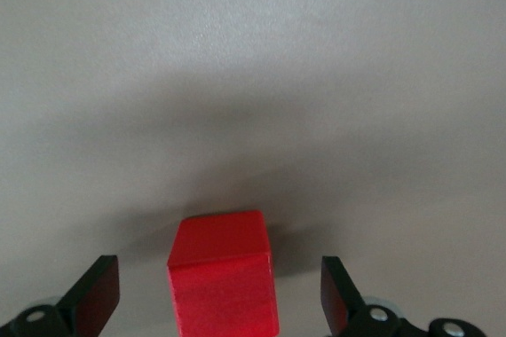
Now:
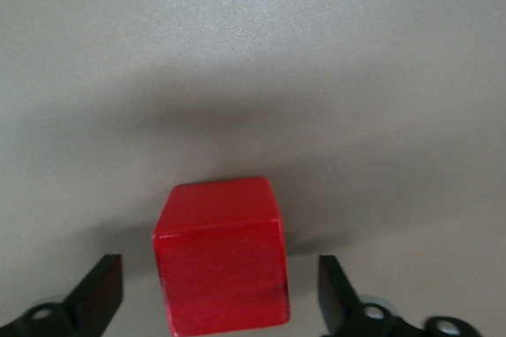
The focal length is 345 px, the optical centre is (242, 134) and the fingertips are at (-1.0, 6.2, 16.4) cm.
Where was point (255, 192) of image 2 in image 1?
[250, 226]
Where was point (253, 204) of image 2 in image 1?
[249, 239]
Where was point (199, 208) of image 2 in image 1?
[204, 242]
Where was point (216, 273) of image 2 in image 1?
[218, 296]
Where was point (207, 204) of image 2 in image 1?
[210, 238]
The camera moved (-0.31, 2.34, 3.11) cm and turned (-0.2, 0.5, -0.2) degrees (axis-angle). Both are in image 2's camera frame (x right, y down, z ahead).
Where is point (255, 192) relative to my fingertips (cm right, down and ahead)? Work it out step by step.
In image 1: (250, 226)
Lens distortion: small
Without the rotation = (250, 226) rotated by (0.2, -0.5, 0.2) degrees = (247, 225)
Shift in y = 225 - 192 = 33 px
Pixels from centre = 225 - 134 = 91 px
Depth = (focal length * move down - pixels from centre * move ahead) / shift = (345 * 2.34 - 91 * 3.11) / 33 = (807.3 - 283.01) / 33 = 524.29 / 33 = 15.9 cm
Right of the camera = (x - centre x) * depth / focal length = (255 - 242) * 15.9 / 345 = 0.6 cm
Down from the camera = (y - centre y) * depth / focal length = (192 - 134) * 15.9 / 345 = 2.7 cm
Offset = (right, down, depth) - fingertips = (0.6, 2.7, 15.9) - (-1.0, 6.2, 16.4) = (1.6, -3.5, -0.5) cm
Between the fingers? no
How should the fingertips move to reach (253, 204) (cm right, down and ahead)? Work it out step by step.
In image 1: (249, 239)
Lens distortion: small
Without the rotation = (249, 239) rotated by (0.2, -0.5, 0.2) degrees = (246, 238)
Shift in y = 238 - 204 = 34 px
Pixels from centre = 238 - 134 = 104 px
Depth = (focal length * move down - pixels from centre * move ahead) / shift = (345 * 2.34 - 104 * 3.11) / 34 = (807.3 - 323.44) / 34 = 483.86 / 34 = 14.2 cm
Right of the camera = (x - centre x) * depth / focal length = (253 - 242) * 14.2 / 345 = 0.5 cm
Down from the camera = (y - centre y) * depth / focal length = (204 - 134) * 14.2 / 345 = 2.9 cm
Offset = (right, down, depth) - fingertips = (0.5, 2.9, 14.2) - (-1.0, 6.2, 16.4) = (1.5, -3.3, -2.2) cm
Between the fingers? no
